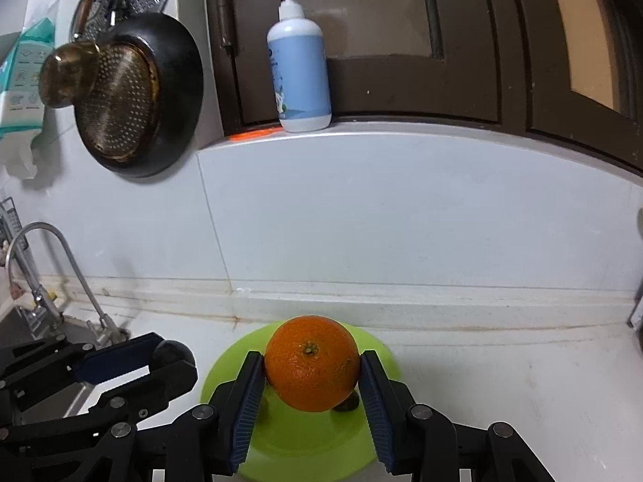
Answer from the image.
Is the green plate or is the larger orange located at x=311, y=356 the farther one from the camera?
It would be the green plate.
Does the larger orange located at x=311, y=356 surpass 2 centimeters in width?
yes
